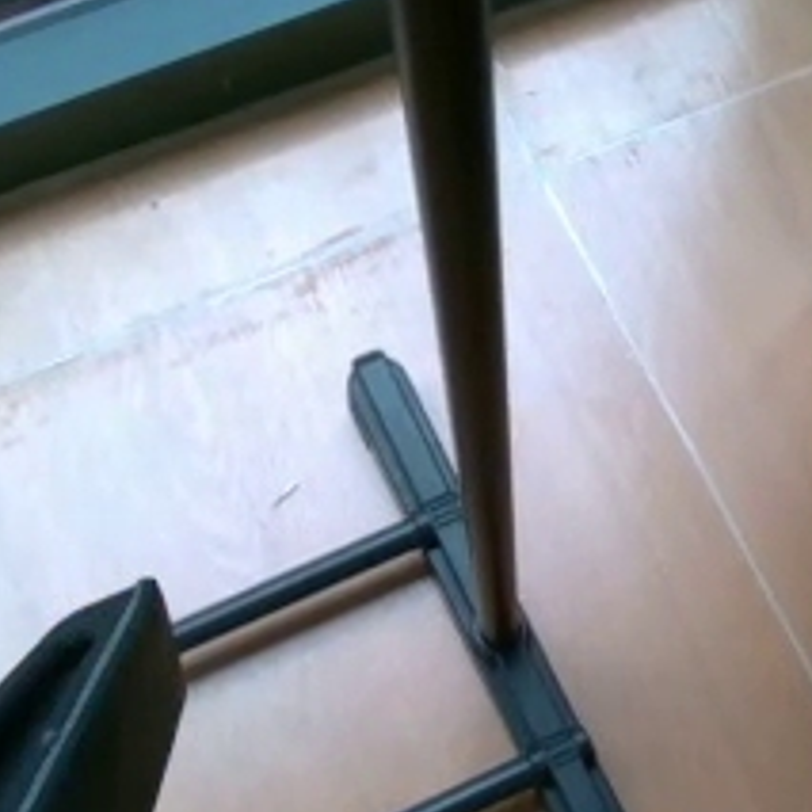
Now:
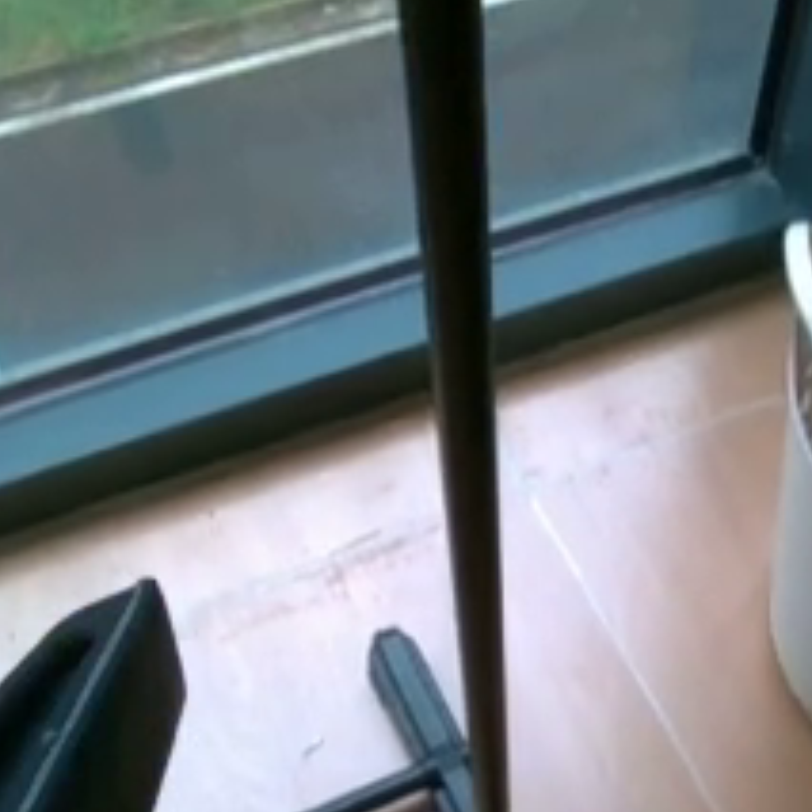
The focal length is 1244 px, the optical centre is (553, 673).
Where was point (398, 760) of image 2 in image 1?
[386, 514]
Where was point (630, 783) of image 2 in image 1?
[659, 539]
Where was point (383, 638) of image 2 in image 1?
[364, 363]
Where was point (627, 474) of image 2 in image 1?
[661, 154]
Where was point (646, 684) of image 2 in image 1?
[676, 415]
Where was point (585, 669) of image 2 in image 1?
[607, 400]
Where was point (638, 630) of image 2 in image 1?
[671, 353]
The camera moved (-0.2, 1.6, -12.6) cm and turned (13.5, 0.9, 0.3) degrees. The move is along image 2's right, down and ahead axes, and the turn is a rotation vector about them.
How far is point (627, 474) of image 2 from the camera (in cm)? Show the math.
In image 1: (661, 154)
Lens distortion: small
Corrected for the turn = (661, 154) rotated by (-13.5, -0.9, -0.3) degrees = (633, 473)
Shift in x = 633 - 627 = 6 px, too small to triangulate
Estimated depth ~ 96.2 cm
